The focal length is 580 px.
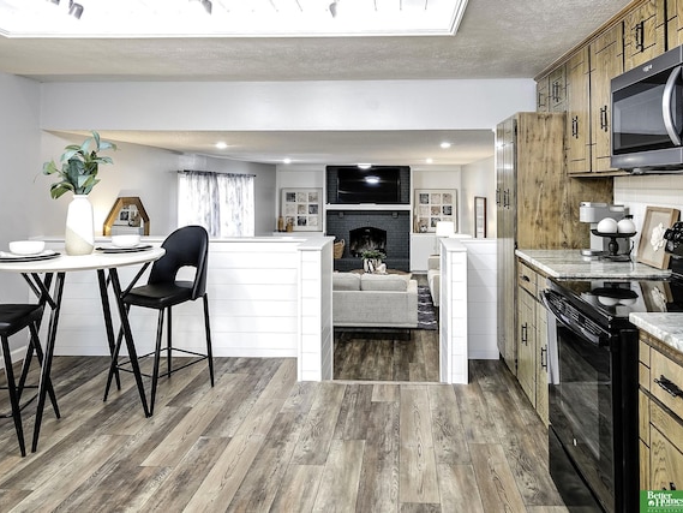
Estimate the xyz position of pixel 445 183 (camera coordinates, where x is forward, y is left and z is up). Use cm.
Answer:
(1159, -209, 147)

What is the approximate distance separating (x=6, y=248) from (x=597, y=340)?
4.17m

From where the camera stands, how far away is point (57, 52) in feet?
12.1

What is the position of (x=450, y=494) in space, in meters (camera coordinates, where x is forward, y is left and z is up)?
(2.44, -0.46, -1.00)

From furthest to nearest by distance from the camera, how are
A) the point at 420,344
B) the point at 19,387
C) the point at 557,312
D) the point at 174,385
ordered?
1. the point at 420,344
2. the point at 174,385
3. the point at 19,387
4. the point at 557,312

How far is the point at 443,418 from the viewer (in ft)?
10.8

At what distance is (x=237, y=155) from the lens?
8.53 m

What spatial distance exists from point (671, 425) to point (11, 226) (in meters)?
4.49

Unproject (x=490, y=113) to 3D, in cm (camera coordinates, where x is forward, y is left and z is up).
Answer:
(462, -119, 114)

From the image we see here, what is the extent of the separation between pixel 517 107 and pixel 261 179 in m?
6.71

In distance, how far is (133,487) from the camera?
251 cm

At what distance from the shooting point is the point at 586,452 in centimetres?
209

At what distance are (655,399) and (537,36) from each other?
7.75 ft

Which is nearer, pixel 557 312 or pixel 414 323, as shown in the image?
pixel 557 312

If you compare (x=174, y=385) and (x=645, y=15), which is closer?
(x=645, y=15)

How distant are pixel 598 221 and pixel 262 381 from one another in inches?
96.1

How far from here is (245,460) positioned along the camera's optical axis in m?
2.78

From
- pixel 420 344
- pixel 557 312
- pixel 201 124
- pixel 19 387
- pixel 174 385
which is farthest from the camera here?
pixel 420 344

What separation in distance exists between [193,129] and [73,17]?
1669mm

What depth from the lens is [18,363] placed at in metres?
4.45

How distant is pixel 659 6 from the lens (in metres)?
2.51

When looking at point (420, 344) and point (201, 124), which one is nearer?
point (201, 124)

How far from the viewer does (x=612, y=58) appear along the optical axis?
9.94ft
